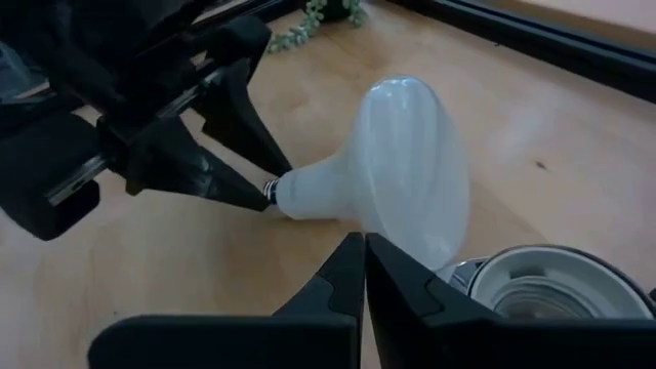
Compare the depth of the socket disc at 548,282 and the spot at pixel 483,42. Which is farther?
the spot at pixel 483,42

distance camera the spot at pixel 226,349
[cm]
3.6 centimetres

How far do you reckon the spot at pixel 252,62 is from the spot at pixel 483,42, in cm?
23.2 centimetres

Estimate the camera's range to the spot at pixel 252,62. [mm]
243 millimetres

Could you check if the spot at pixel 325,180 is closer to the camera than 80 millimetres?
no

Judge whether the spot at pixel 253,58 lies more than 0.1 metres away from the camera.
yes

